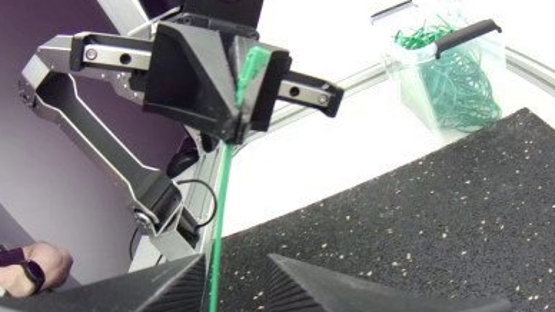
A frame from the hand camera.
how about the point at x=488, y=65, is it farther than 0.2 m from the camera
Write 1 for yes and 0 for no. 1
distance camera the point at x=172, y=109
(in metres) about 0.153 m
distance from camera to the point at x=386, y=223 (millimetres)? about 402 mm
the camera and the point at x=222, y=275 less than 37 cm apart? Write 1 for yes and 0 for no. 0
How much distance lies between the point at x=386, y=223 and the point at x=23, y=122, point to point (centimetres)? about 163.9 cm
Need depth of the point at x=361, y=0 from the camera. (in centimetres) about 71.0 cm
